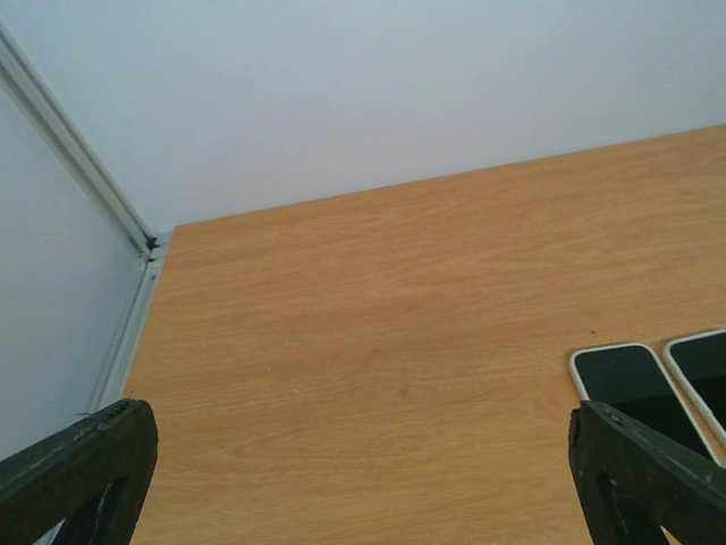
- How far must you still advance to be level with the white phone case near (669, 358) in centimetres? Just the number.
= 25.5
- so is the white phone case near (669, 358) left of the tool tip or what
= Nope
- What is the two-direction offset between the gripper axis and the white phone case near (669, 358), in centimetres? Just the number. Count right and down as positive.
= (27.5, 17.3)
